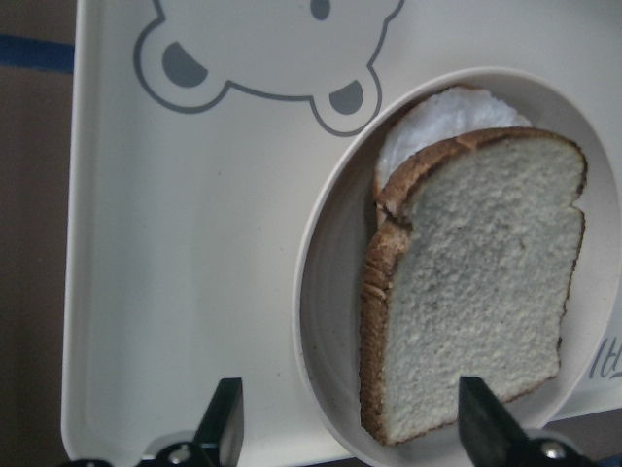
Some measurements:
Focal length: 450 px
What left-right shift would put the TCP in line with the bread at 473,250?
Right 5 centimeters
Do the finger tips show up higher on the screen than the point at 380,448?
Yes
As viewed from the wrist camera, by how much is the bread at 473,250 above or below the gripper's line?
Up 5 centimeters
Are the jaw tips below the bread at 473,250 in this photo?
Yes
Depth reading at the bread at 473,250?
19 centimeters
